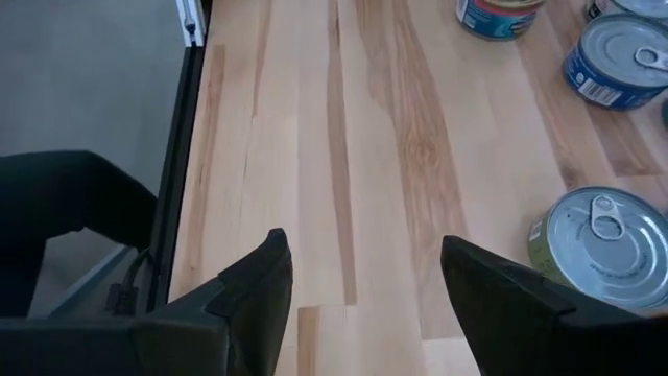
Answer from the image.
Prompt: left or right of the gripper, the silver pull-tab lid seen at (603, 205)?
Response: right

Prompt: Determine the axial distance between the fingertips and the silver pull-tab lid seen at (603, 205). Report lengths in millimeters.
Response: 124 millimeters

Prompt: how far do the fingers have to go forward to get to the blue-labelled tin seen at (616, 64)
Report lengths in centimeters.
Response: 21.3 centimeters

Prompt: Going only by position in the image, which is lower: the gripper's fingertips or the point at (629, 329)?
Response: the point at (629, 329)

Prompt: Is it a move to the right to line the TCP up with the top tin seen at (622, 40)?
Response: yes

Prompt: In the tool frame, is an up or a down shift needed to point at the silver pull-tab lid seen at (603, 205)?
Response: down

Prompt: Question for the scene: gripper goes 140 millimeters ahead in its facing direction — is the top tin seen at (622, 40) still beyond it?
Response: yes

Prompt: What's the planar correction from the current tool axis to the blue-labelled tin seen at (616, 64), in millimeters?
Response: right by 228 millimeters / up by 55 millimeters

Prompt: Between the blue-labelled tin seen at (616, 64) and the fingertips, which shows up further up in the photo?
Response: the blue-labelled tin seen at (616, 64)

